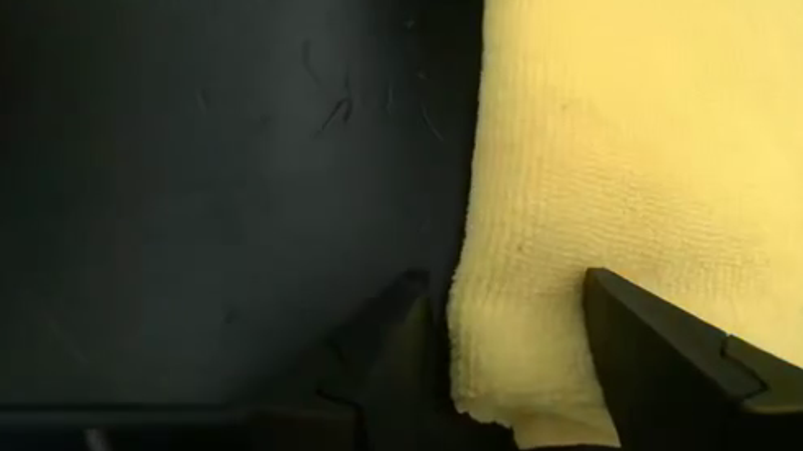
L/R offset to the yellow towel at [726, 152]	Right by 51 millimeters
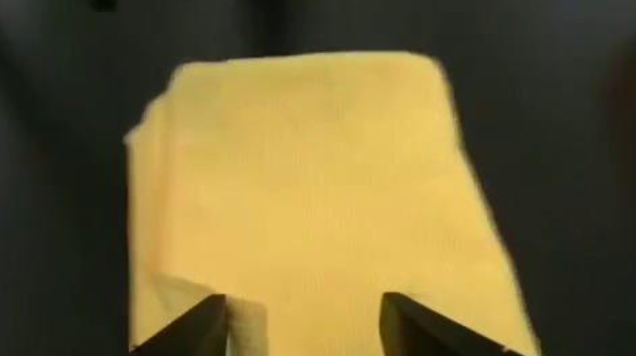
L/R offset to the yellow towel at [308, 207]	Right by 11 millimeters
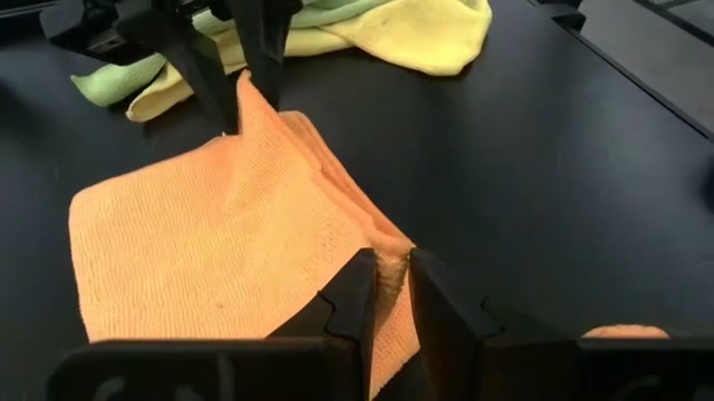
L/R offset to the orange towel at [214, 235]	Left by 94 millimeters
